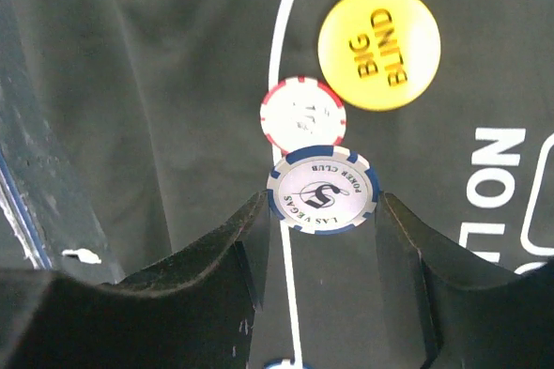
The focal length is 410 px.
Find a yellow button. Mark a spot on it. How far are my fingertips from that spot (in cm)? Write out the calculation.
Where the fingertips would meet: at (325, 200), depth: about 14.9 cm
Yellow button: at (380, 35), depth: about 16.5 cm
Ahead = object depth - fingertip depth = 16.5 - 14.9 = 1.6 cm
Right of the fingertips: about 2.2 cm
Down from the fingertips: about -6.5 cm
Total distance = sqrt(ahead^2 + right^2 + down^2) = sqrt(1.6^2 + 2.2^2 + (-6.5)^2) = 7.0 cm
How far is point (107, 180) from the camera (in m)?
0.22
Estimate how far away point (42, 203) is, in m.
0.23
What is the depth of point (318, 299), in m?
0.25
